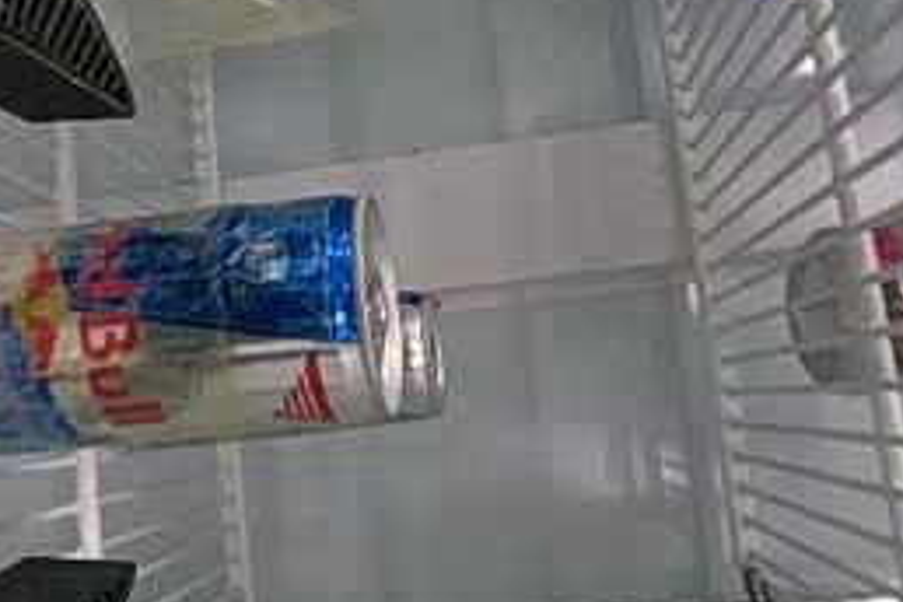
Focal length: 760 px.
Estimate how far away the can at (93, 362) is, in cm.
16.8
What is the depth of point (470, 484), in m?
0.45
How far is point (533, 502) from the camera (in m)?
0.45
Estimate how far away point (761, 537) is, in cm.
39.9
